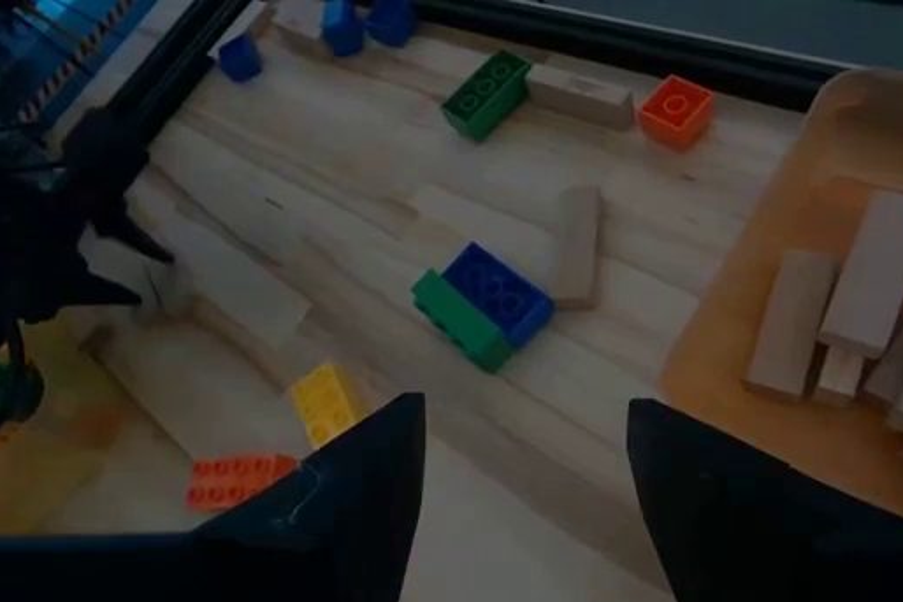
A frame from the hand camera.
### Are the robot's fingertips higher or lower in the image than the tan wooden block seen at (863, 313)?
In the image, the robot's fingertips appear lower than the tan wooden block seen at (863, 313).

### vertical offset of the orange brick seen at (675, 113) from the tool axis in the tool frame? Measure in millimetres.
The gripper's vertical error to the orange brick seen at (675, 113), expressed in its own frame, is 52 mm up.

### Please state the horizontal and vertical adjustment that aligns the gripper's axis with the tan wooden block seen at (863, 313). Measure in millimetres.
Shift 154 mm to the right and 28 mm down.

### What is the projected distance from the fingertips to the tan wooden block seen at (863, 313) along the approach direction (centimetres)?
Still 13.4 cm.

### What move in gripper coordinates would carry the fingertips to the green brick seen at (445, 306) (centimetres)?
The fingertips will meet the green brick seen at (445, 306) after a gripper-frame move of 3.1 cm to the left, 5.3 cm down and 21.6 cm forward.

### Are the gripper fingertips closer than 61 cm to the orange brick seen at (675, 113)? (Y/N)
Y

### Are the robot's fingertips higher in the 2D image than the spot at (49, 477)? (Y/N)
Y.

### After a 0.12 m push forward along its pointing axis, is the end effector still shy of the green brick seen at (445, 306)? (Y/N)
Y

